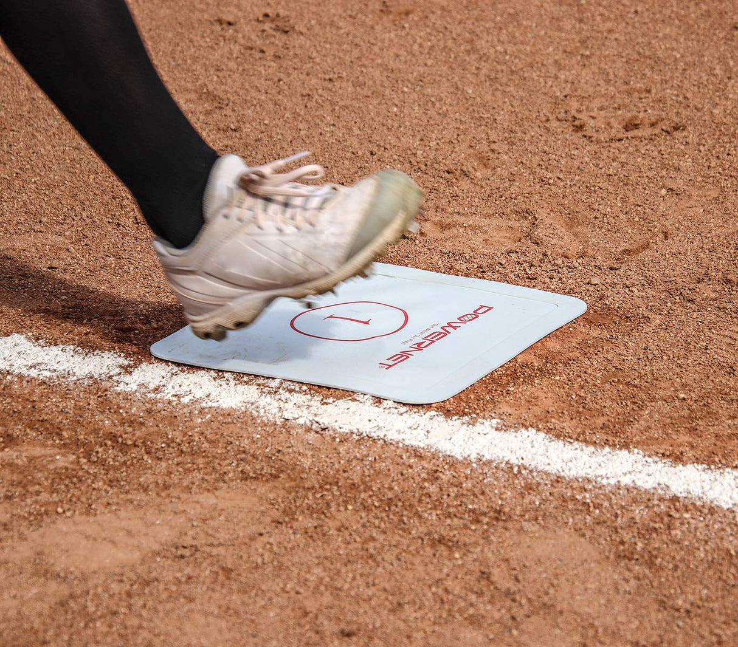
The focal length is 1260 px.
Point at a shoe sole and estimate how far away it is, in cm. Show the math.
Pixel: (323, 284)
Endpoints: (200, 337), (422, 195)
Apparent size = √((422 - 200)² + (337 - 195)²) = 264 px
True size ≈ 27.6 cm
Distance = focal length · true size / apparent size = 1260 · 27.6 / 264 = 131.7 cm
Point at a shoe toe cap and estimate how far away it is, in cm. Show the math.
Pixel: (386, 207)
Endpoints: (350, 257), (408, 176)
Apparent size = √((408 - 350)² + (257 - 176)²) = 100 px
True size ≈ 10.4 cm
Distance = focal length · true size / apparent size = 1260 · 10.4 / 100 = 131.0 cm
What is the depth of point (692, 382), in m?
1.354
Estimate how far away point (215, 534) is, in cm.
117.1
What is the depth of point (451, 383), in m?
1.359
